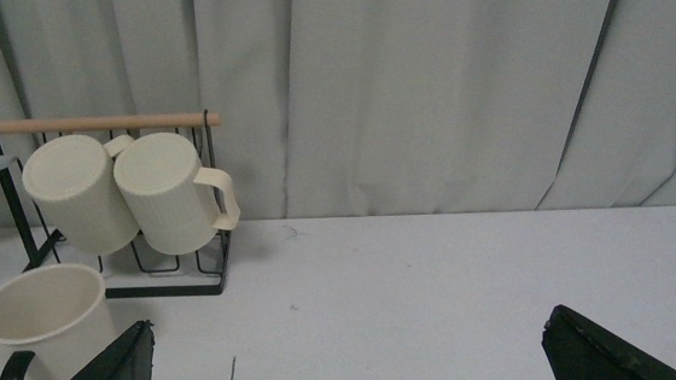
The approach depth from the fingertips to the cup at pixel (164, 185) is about 11 in.
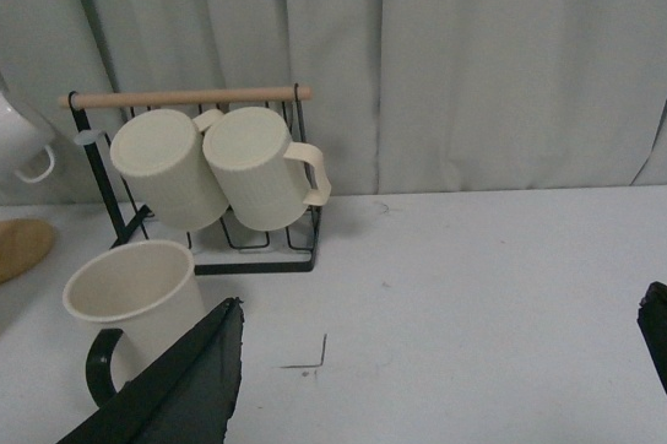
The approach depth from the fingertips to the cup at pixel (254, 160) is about 11 in.
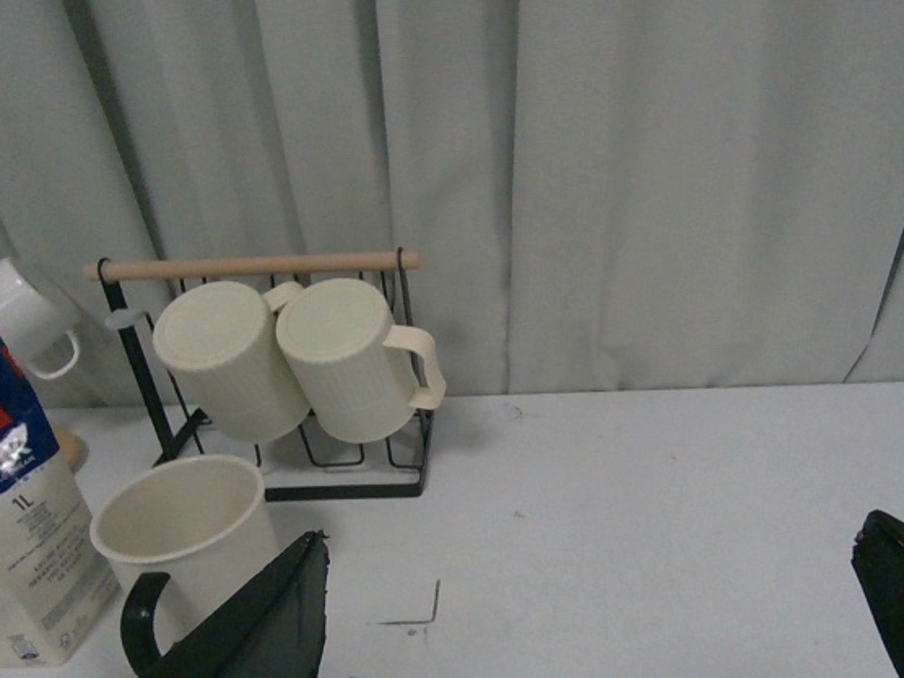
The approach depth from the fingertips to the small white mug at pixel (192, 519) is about 10 in.
